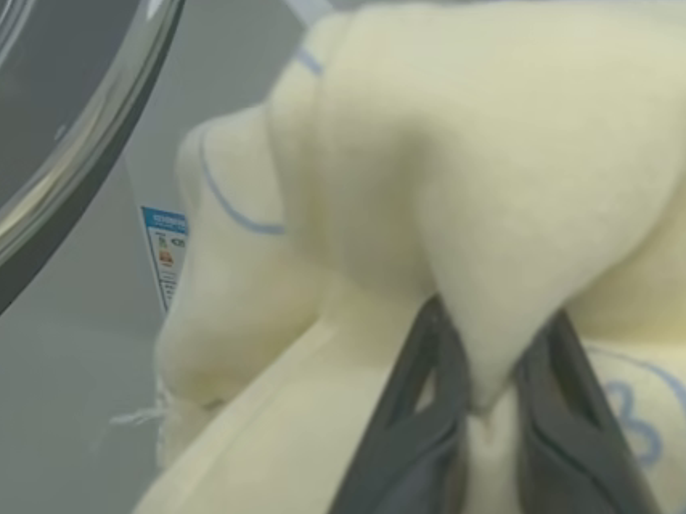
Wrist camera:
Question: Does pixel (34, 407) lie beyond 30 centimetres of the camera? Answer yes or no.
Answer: Yes

